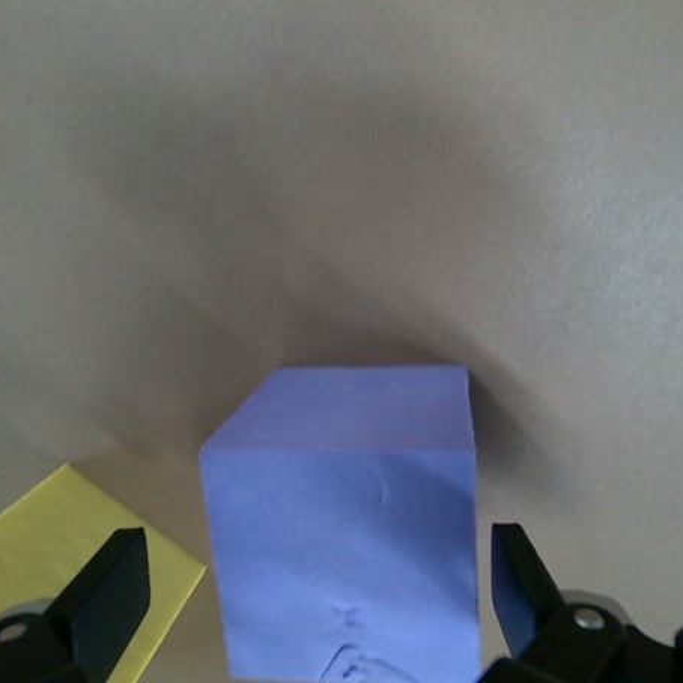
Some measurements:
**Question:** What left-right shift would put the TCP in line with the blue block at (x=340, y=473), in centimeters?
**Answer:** 0.7 cm right

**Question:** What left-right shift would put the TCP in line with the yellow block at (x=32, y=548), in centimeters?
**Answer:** 8.5 cm left

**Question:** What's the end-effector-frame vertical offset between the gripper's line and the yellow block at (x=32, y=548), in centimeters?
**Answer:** 0.7 cm down

